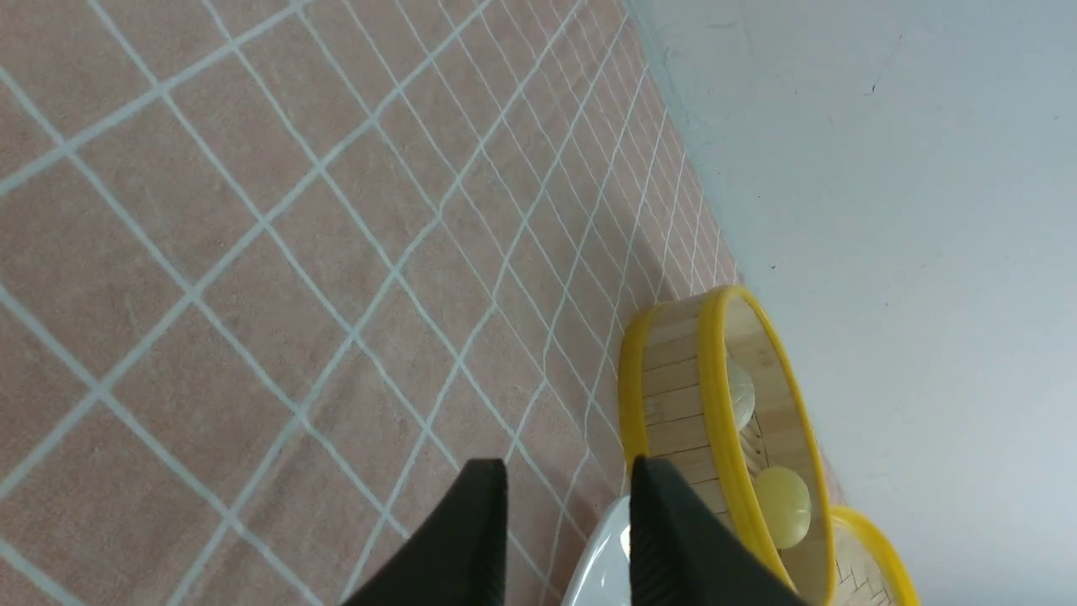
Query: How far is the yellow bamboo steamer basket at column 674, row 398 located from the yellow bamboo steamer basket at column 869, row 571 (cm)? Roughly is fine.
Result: Roughly 38 cm.
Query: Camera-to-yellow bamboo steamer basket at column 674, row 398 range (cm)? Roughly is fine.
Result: The depth is 44 cm.
